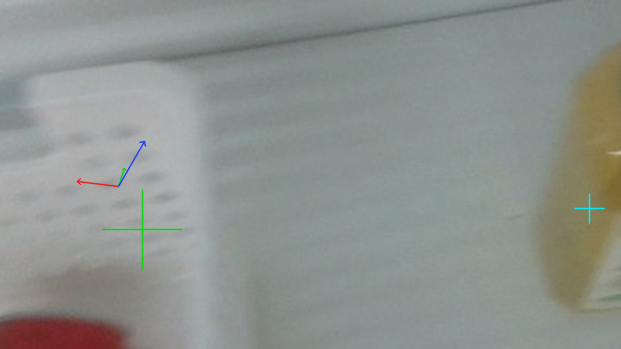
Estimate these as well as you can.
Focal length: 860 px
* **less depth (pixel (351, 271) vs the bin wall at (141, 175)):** the bin wall at (141, 175)
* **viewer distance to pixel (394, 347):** 14.8 in
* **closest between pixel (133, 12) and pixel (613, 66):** pixel (613, 66)
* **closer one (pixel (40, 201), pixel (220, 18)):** pixel (40, 201)
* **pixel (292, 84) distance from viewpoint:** 17.5 in
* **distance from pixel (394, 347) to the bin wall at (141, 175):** 5.4 in
